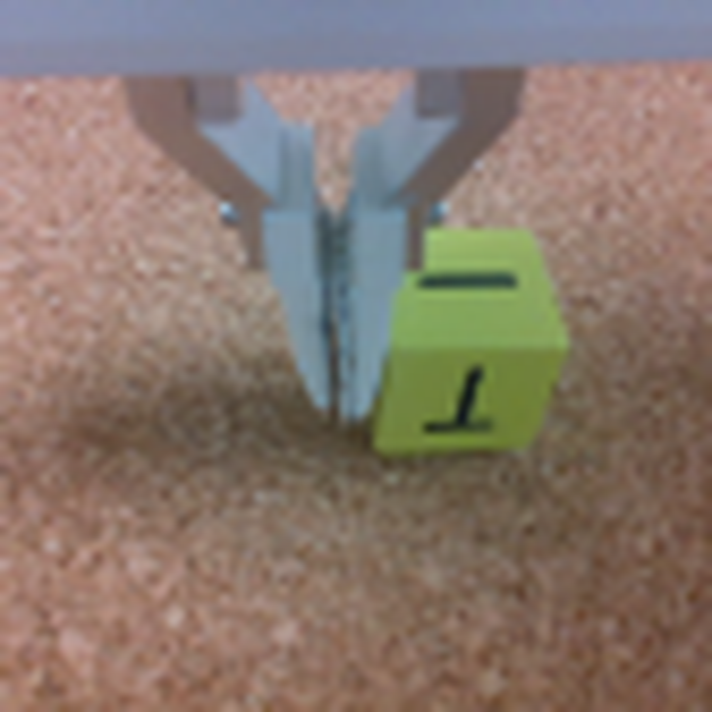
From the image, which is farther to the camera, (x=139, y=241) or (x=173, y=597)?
(x=139, y=241)

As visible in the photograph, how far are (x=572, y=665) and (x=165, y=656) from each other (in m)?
0.07

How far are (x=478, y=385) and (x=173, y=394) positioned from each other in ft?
0.23

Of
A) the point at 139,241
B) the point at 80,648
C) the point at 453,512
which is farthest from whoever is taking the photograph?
the point at 139,241

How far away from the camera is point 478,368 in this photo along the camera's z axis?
0.17 metres

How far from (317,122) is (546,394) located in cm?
13.3

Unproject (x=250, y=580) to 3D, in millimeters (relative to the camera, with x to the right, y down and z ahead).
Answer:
(-22, 43, 171)

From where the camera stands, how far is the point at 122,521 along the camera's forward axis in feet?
0.58

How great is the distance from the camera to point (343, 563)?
0.17 metres

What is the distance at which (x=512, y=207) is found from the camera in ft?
0.81

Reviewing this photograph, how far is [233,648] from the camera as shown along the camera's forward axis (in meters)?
0.16

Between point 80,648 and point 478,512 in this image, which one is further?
point 478,512

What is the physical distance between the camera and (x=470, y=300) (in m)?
0.17

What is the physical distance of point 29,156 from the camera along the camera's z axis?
0.25 meters

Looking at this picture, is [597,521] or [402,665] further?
[597,521]

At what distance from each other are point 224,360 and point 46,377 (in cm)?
3.9

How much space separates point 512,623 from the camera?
168mm

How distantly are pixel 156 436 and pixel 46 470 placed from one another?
2.3 centimetres

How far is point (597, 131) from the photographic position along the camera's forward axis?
27.1 cm

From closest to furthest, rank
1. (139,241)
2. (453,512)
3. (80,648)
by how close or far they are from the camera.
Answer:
1. (80,648)
2. (453,512)
3. (139,241)

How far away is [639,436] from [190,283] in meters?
0.11

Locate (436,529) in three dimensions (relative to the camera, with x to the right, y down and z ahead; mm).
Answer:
(14, 35, 180)

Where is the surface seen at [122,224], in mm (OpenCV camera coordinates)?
(-63, -35, 235)
